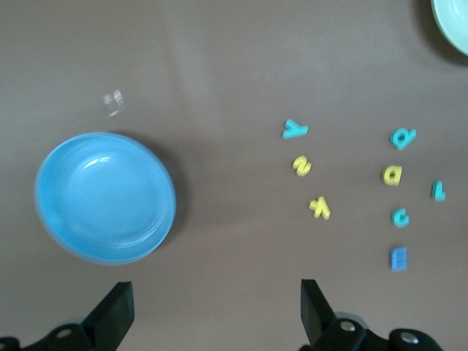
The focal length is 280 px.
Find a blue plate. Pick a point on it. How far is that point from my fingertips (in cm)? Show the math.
Where the fingertips would meet: pixel (218, 285), depth ≈ 16.4 cm
Blue plate: pixel (106, 194), depth ≈ 42.5 cm
Ahead = object depth − fingertip depth = 42.5 − 16.4 = 26.1 cm
Right of the fingertips ≈ -18.5 cm
Down from the fingertips ≈ -3.9 cm
Distance = √(ahead² + right² + down²) = √(26.1² + (-18.5)² + (-3.9)²) = 32.2 cm
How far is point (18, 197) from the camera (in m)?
0.433
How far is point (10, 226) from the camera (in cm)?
44.4
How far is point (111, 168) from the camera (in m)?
0.414
